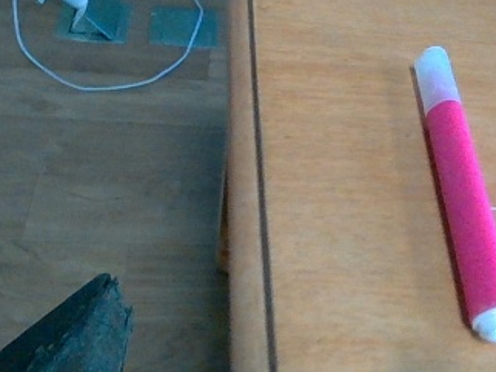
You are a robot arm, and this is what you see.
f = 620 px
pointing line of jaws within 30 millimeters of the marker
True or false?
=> false
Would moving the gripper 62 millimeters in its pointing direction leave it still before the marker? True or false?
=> true
